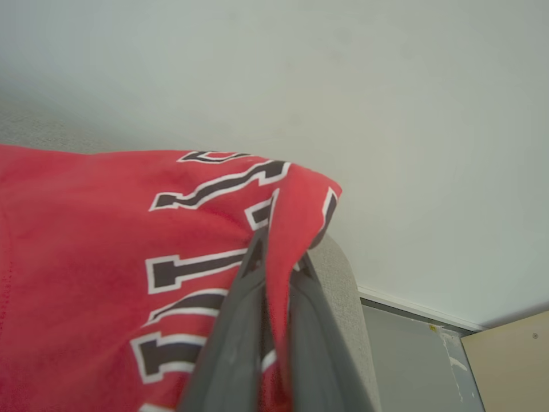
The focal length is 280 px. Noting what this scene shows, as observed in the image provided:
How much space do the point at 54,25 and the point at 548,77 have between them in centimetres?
53.9

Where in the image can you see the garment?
[63,228]

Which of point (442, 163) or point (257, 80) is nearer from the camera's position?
point (257, 80)

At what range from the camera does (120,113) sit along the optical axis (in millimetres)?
351

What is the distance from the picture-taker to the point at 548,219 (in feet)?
1.472

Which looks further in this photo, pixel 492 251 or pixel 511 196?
pixel 492 251

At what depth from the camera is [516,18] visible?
0.269 meters

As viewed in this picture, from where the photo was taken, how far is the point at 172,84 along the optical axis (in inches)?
12.88

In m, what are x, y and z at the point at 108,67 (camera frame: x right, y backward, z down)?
(-0.181, -0.316, -0.151)

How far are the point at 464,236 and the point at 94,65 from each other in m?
0.605

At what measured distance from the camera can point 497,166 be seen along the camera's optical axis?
0.384 meters

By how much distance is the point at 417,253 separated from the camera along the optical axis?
521mm

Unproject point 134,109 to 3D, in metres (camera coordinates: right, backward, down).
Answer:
(-0.168, -0.348, -0.116)

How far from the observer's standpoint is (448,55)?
0.971ft

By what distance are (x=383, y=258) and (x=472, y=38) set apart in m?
0.375

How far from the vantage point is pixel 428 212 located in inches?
17.62

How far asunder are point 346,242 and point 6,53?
524 millimetres

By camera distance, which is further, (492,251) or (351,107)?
(492,251)
